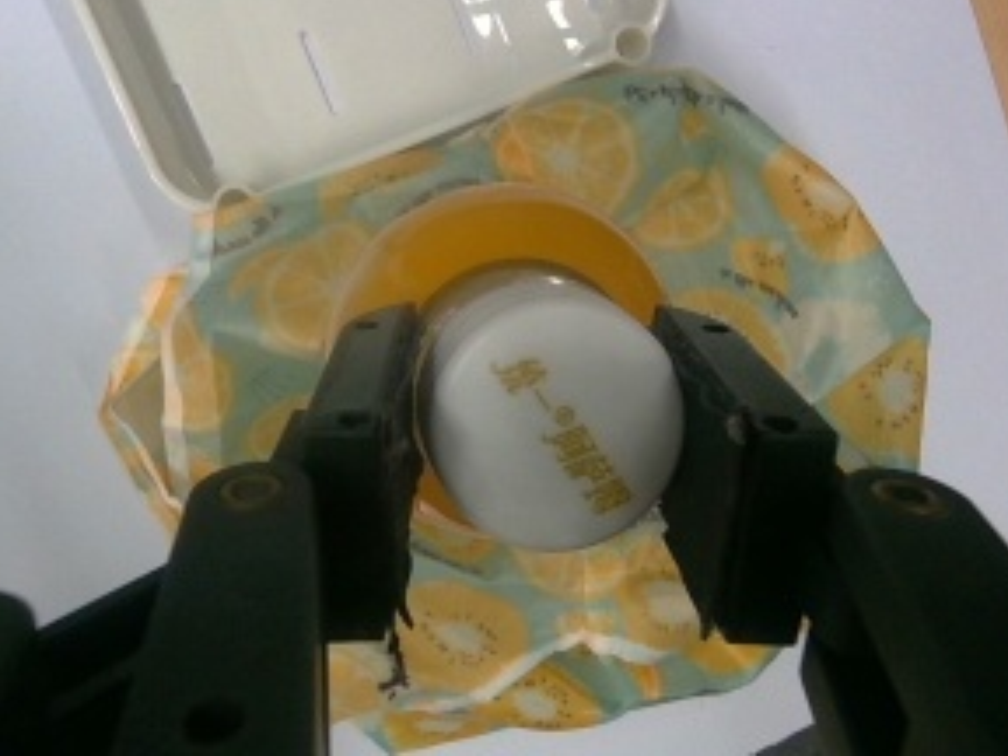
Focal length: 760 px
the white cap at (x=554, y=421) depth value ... 9 cm
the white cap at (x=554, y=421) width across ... 3 cm
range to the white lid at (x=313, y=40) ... 30 cm
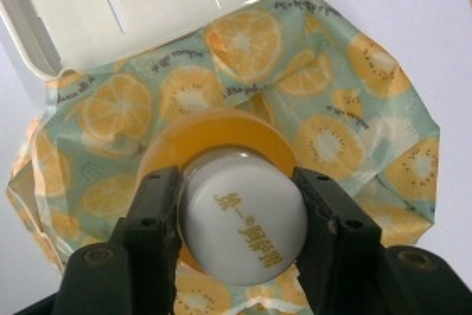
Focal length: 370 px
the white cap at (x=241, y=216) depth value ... 9 cm
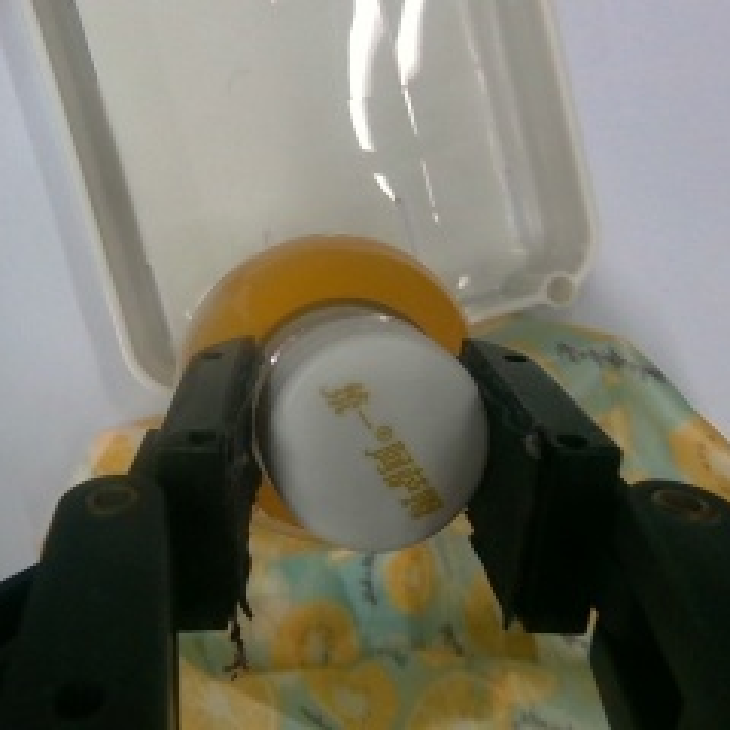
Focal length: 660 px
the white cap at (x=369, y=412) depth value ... 9 cm
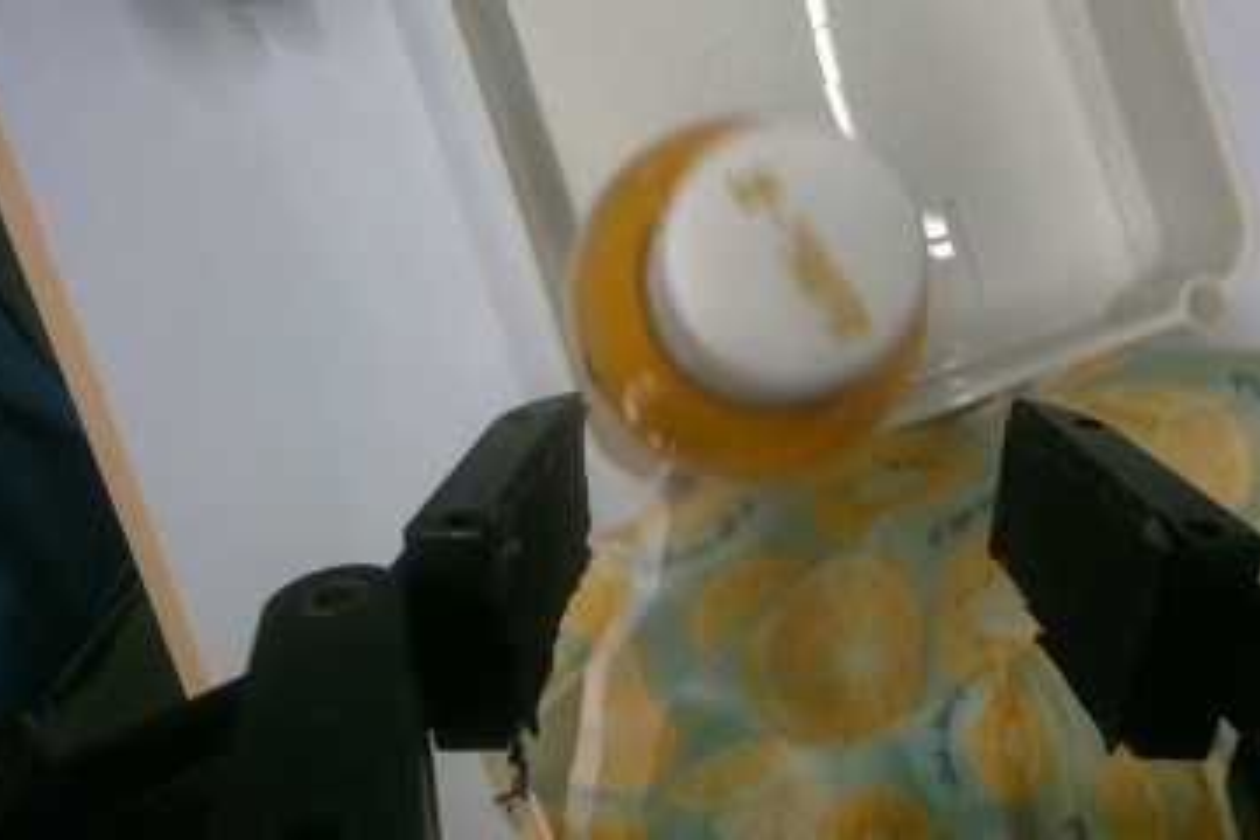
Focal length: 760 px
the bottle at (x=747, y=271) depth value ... 8 cm
